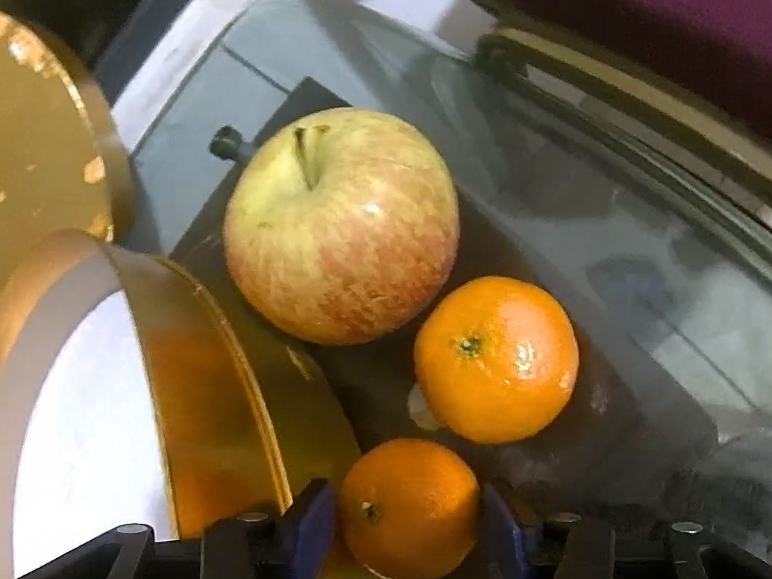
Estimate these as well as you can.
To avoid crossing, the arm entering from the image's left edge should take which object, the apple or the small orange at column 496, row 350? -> the apple
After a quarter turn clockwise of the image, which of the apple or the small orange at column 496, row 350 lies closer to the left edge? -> the small orange
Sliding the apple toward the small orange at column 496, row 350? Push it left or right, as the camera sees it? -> right
